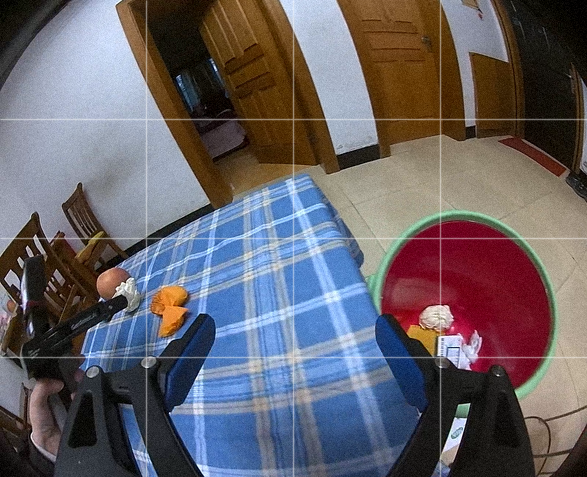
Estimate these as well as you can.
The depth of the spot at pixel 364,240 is 103 cm.
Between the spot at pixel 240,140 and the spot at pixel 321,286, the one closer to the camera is the spot at pixel 321,286.
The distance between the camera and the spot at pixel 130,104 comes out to 95 cm.
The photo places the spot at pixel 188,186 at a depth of 147 cm.
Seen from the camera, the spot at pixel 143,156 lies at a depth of 123 cm.
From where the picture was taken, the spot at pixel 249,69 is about 135 cm away.
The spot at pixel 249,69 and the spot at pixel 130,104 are 97 cm apart.
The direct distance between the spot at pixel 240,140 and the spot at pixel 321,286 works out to 333 cm.
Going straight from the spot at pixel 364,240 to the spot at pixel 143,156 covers 155 cm.
